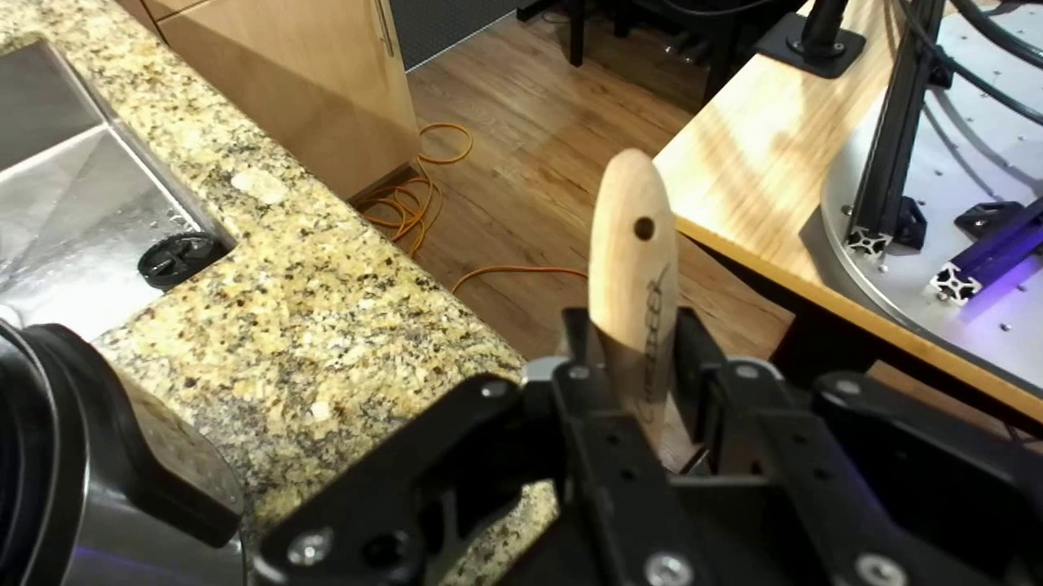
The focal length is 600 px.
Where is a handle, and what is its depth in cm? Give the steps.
Location: (631, 286)
Edges: (588, 298), (677, 298)
Span in the image = 677 - 588 = 89 px
Real span ~ 2.2 cm
Depth = focal length * real span / span in the image = 600 * 2.2 / 89 = 14.8 cm
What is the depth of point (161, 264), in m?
0.678
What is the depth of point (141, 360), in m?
0.453
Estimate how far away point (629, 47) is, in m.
2.113
